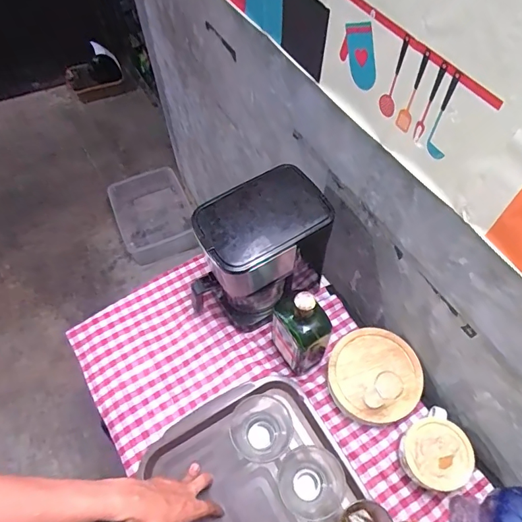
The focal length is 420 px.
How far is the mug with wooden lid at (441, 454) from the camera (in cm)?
65.1
